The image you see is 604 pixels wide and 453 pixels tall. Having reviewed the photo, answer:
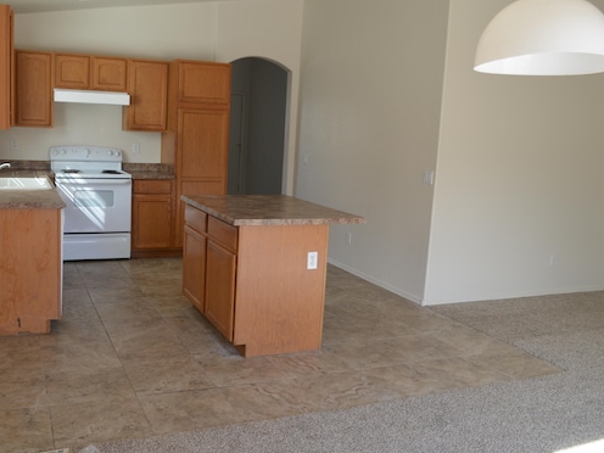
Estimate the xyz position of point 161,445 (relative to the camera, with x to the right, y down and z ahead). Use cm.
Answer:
(-62, 97, 273)

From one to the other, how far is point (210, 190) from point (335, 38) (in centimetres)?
209

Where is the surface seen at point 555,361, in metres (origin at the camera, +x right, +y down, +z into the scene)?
(1.69, 0.90, 4.26)

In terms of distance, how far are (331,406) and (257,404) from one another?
0.39 meters

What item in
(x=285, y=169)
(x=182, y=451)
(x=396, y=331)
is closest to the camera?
(x=182, y=451)

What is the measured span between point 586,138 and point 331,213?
124 inches

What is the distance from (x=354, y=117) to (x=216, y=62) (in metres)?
1.71

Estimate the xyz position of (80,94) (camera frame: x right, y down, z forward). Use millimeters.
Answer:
(-2155, -1289, 5969)

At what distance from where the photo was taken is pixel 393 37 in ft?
18.5

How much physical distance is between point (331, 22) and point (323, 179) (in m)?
1.67

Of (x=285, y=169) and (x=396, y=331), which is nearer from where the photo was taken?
(x=396, y=331)

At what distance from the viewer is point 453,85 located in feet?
16.7

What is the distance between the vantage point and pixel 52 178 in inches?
238

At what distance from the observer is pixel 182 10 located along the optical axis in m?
6.81

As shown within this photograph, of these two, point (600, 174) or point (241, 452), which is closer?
point (241, 452)

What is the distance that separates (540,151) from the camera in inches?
224

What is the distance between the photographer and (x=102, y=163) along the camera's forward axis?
6.63 metres

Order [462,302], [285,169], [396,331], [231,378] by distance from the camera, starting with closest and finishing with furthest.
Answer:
[231,378] → [396,331] → [462,302] → [285,169]

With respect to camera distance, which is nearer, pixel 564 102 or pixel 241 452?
pixel 241 452

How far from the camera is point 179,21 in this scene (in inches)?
268

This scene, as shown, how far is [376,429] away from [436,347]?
1.41 metres

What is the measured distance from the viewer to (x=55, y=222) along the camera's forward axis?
3.96 metres

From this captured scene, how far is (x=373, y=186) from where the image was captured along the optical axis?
595 cm
